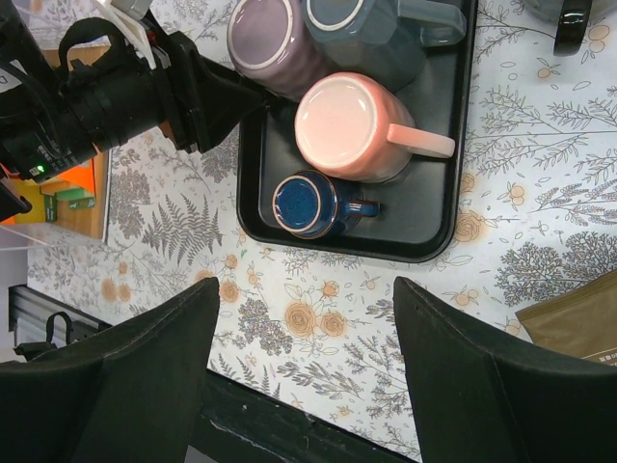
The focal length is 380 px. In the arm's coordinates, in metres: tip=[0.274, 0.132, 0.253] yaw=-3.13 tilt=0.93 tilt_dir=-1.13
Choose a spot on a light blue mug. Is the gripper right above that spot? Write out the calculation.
Light blue mug: at (378, 39)
Where the gripper would land: (430, 245)
Gap right in the picture ≈ -0.023 m
Gap up in the picture ≈ 0.158 m
Picture right, in the arm's axes = (cos(yaw), sin(yaw)) = (cos(-3.13), sin(-3.13)) = (-1.000, -0.012)
Picture up, in the arm's axes = (-sin(yaw), cos(yaw)) = (0.012, -1.000)
Move = gap right * picture right + gap up * picture up = -0.023 * (-1.000, -0.012) + 0.158 * (0.012, -1.000) = (0.025, -0.158) m
New position = tip + move = (0.274, 0.132) + (0.025, -0.158) = (0.299, -0.026) m
Distance to move = sqrt(0.025^2 + (-0.158)^2) = 0.160 m
Lined up (within 0.02 m)? 0.160 >= 0.02, so no
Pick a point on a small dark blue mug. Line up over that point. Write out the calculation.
Small dark blue mug: at (315, 204)
Where the gripper would land: (430, 245)
Gap right in the picture ≈ -0.082 m
Gap up in the picture ≈ 0.036 m
Picture right, in the arm's axes = (cos(yaw), sin(yaw)) = (cos(-3.13), sin(-3.13)) = (-1.000, -0.012)
Picture up, in the arm's axes = (-sin(yaw), cos(yaw)) = (0.012, -1.000)
Move = gap right * picture right + gap up * picture up = -0.082 * (-1.000, -0.012) + 0.036 * (0.012, -1.000) = (0.082, -0.035) m
New position = tip + move = (0.274, 0.132) + (0.082, -0.035) = (0.356, 0.097) m
Distance to move = sqrt(0.082^2 + (-0.035)^2) = 0.089 m
Lined up before the move (within 0.02 m)? 0.089 >= 0.02, so no
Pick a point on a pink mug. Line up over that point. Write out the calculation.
Pink mug: at (357, 134)
Where the gripper would land: (430, 245)
Gap right in the picture ≈ -0.040 m
Gap up in the picture ≈ 0.089 m
Picture right, in the arm's axes = (cos(yaw), sin(yaw)) = (cos(-3.13), sin(-3.13)) = (-1.000, -0.012)
Picture up, in the arm's axes = (-sin(yaw), cos(yaw)) = (0.012, -1.000)
Move = gap right * picture right + gap up * picture up = -0.040 * (-1.000, -0.012) + 0.089 * (0.012, -1.000) = (0.041, -0.089) m
New position = tip + move = (0.274, 0.132) + (0.041, -0.089) = (0.315, 0.043) m
Distance to move = sqrt(0.041^2 + (-0.089)^2) = 0.098 m
Lined up before the move (within 0.02 m)? 0.098 >= 0.02, so no
